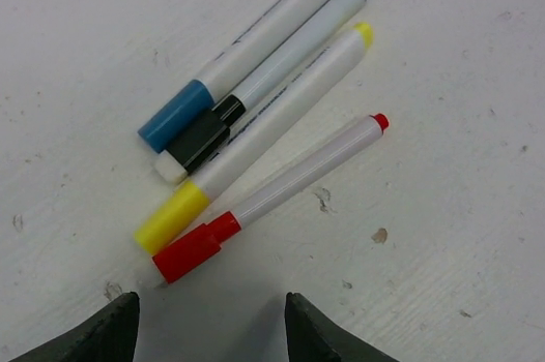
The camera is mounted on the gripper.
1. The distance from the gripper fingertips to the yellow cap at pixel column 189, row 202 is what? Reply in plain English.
The gap between the jaw tips and the yellow cap at pixel column 189, row 202 is about 0.04 meters.
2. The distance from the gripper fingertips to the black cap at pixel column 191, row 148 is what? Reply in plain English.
The gap between the jaw tips and the black cap at pixel column 191, row 148 is about 0.06 meters.
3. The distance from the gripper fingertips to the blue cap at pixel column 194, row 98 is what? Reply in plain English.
The gap between the jaw tips and the blue cap at pixel column 194, row 98 is about 0.08 meters.
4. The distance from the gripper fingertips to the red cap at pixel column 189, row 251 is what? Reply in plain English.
The gap between the jaw tips and the red cap at pixel column 189, row 251 is about 0.02 meters.
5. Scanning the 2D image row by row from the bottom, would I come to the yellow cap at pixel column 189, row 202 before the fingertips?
No.
